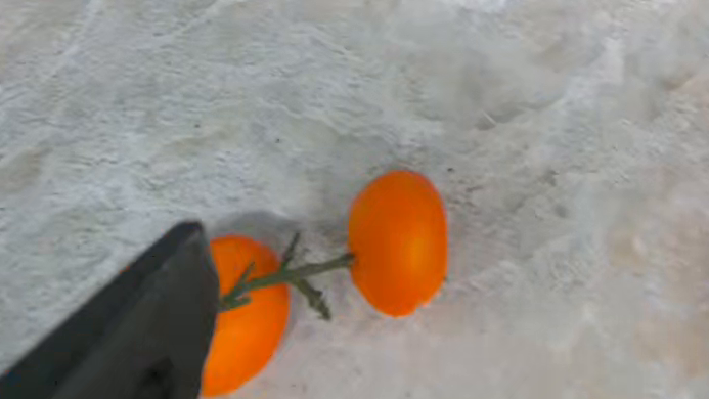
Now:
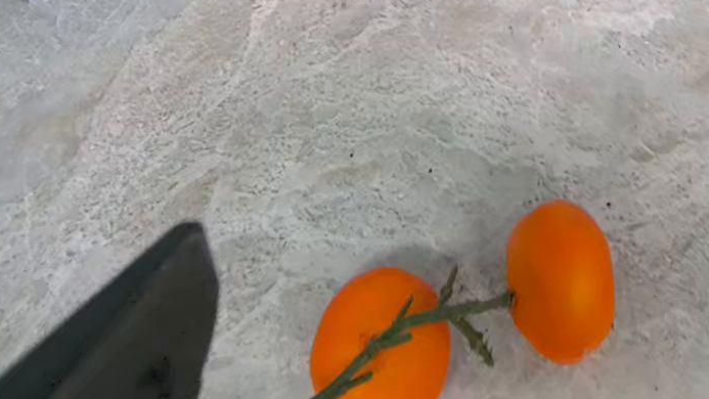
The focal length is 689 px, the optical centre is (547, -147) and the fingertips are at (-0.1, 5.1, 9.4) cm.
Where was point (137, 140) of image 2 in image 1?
out of view
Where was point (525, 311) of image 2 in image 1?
[363, 271]
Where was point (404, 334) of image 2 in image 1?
[244, 296]
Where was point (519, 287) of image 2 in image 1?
[359, 250]
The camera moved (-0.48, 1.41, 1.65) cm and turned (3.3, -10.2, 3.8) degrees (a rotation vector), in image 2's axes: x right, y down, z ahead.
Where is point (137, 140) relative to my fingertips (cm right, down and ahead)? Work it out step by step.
Same point in image 1: out of view, so can't triangulate
Depth ≈ 27.6 cm
Right of the camera ≈ -16.4 cm
Down from the camera ≈ 10.7 cm
From the fingertips = (right, down, depth) − fingertips = (-16.4, 10.7, 27.6) − (-0.1, 5.1, 9.4) = (-16.3, 5.6, 18.2) cm
Would closing now pinch that exact spot? no
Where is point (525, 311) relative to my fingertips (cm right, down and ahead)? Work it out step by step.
Same point in image 1: (363, 271)
Lens distortion: small, but non-square pixels can throw off triangulation
Depth ≈ 21.9 cm
Right of the camera ≈ -0.7 cm
Down from the camera ≈ 13.6 cm
From the fingertips = (right, down, depth) − fingertips = (-0.7, 13.6, 21.9) − (-0.1, 5.1, 9.4) = (-0.6, 8.5, 12.5) cm
Would closing now pinch that exact spot? no
